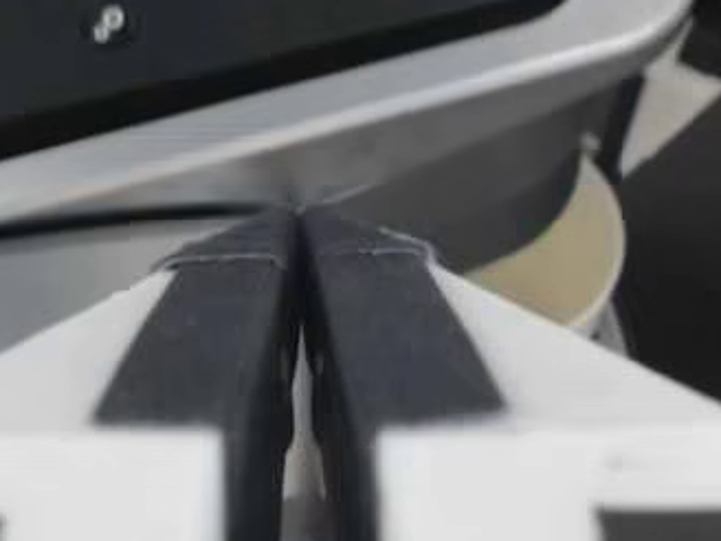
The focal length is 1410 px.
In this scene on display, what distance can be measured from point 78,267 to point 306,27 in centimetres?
6.3

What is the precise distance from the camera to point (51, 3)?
27.1 centimetres

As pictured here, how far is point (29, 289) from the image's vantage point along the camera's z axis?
25.7 cm

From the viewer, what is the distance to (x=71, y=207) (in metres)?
0.264

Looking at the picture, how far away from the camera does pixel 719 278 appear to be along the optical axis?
55.1cm

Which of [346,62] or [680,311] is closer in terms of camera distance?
[346,62]

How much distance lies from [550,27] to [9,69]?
105 mm

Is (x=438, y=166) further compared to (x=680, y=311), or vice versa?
(x=680, y=311)

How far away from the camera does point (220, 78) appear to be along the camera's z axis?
265 mm

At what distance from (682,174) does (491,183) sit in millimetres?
282

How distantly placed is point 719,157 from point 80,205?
0.367 m

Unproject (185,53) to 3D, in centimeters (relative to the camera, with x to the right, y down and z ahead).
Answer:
(-3.3, -4.1, 26.5)

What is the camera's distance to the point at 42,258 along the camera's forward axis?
262mm

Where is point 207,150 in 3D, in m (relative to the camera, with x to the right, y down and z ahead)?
(-0.029, -0.023, 0.262)

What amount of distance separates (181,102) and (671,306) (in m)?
0.326

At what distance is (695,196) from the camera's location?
1.856 feet

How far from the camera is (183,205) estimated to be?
0.274m

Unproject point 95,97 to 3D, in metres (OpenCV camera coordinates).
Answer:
(-0.050, -0.033, 0.262)

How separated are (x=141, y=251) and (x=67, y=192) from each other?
0.018 metres

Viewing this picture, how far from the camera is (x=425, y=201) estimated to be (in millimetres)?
303
